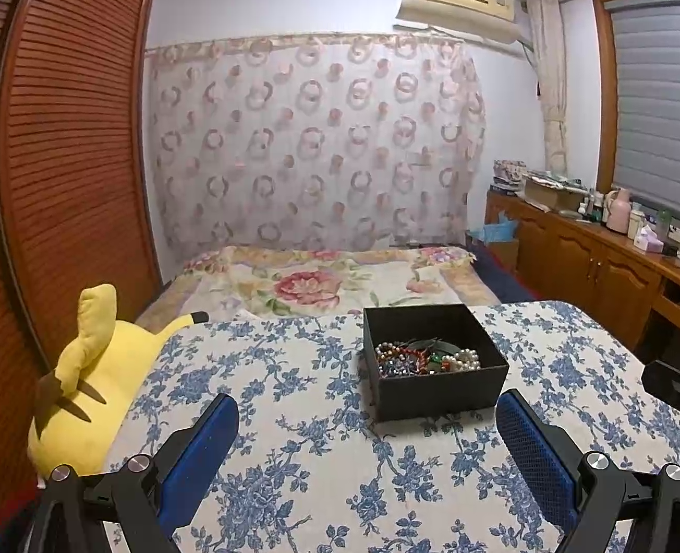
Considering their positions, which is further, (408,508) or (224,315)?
(224,315)

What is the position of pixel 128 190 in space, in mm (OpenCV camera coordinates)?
(-799, -335, 985)

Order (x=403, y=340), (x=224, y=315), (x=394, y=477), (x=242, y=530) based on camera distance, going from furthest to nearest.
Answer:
(x=224, y=315)
(x=403, y=340)
(x=394, y=477)
(x=242, y=530)

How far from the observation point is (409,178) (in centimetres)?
210.8

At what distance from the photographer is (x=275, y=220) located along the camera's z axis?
2.138 m

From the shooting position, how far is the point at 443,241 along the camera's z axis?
7.469 ft

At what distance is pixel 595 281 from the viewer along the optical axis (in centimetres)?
119.6

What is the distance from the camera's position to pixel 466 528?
0.170 metres

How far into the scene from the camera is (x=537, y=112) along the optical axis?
6.310 ft

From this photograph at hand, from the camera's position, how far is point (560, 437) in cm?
6.4

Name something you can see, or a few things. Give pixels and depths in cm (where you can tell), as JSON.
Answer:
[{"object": "blue floral cloth", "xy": [317, 497], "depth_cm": 20.8}, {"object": "yellow plush toy", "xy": [92, 381]}, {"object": "open black box", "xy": [436, 398], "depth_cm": 27.2}]

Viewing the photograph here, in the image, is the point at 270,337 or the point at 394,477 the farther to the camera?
the point at 270,337

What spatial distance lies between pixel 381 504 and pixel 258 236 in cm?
210.1

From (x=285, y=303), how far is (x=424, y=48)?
76.39 inches

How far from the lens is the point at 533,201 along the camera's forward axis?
169.5cm

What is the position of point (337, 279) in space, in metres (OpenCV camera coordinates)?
(-0.009, 0.012, 1.271)

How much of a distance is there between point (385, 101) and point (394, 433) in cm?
210.9

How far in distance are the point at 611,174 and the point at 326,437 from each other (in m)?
2.188
